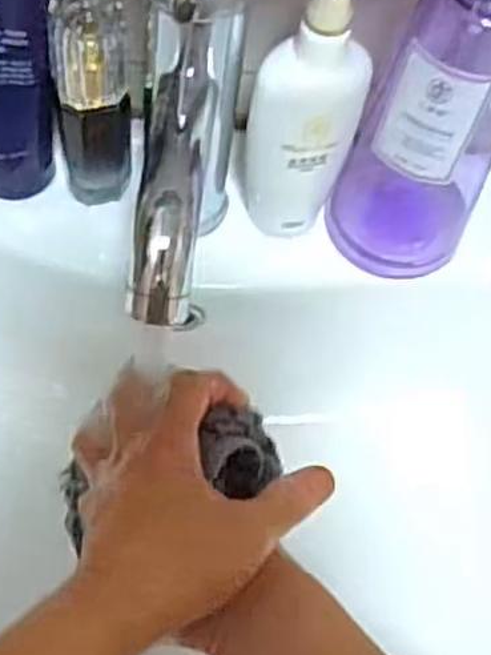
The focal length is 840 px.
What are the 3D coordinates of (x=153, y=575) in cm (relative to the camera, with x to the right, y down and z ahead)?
(-3.2, 8.8, 29.2)

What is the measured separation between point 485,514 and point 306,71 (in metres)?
0.298

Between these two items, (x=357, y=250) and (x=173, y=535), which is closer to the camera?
(x=173, y=535)

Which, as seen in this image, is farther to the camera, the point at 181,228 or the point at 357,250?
the point at 357,250

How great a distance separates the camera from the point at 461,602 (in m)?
0.526

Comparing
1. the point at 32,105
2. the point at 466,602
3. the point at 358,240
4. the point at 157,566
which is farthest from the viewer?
the point at 466,602

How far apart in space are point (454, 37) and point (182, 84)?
11.4 cm

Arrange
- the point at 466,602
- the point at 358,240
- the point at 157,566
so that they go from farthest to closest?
the point at 466,602 > the point at 358,240 > the point at 157,566

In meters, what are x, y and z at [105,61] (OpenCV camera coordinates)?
(-0.064, -0.119, 0.390)

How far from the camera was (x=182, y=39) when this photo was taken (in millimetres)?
370

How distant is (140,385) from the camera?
14.40 inches

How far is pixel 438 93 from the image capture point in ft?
1.230

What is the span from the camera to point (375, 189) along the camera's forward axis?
1.535 feet

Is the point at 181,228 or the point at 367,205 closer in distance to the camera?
the point at 181,228

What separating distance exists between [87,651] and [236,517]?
0.250 ft

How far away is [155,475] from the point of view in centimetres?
31.7

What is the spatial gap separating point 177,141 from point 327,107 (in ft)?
0.255

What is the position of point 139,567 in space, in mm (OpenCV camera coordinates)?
(-38, 85, 292)

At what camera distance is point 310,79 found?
0.386 meters

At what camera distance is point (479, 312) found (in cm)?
54.6

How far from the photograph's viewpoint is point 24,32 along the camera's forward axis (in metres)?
0.386

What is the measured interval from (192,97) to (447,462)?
11.86 inches

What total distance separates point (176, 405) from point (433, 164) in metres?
0.165
